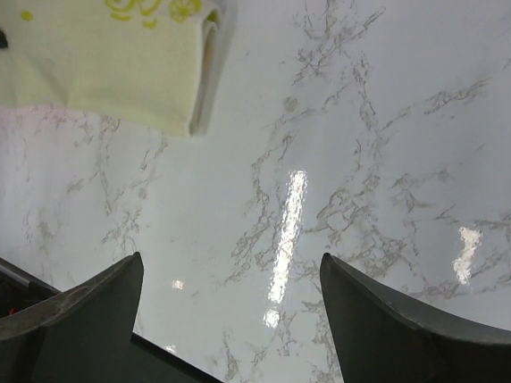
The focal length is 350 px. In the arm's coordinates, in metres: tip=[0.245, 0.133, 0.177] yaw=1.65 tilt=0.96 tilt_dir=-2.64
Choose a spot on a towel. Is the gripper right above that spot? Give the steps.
Towel: pixel (129, 60)
Where the gripper would land: (332, 235)
Offset right in the picture ≈ -0.196 m
Offset up in the picture ≈ 0.177 m
Picture right, in the arm's axes = (cos(yaw), sin(yaw)) = (cos(1.65), sin(1.65)) = (-0.079, 0.997)
Picture up, in the arm's axes = (-sin(yaw), cos(yaw)) = (-0.997, -0.079)
Move = offset right · picture right + offset up · picture up = -0.196 · (-0.079, 0.997) + 0.177 · (-0.997, -0.079) = (-0.161, -0.209) m
Goal = tip + move = (0.245, 0.133) + (-0.161, -0.209) = (0.084, -0.076) m
Distance to move = √((-0.161)² + (-0.209)²) = 0.264 m
Lined up (within 0.02 m)? 0.264 ≥ 0.02, so no
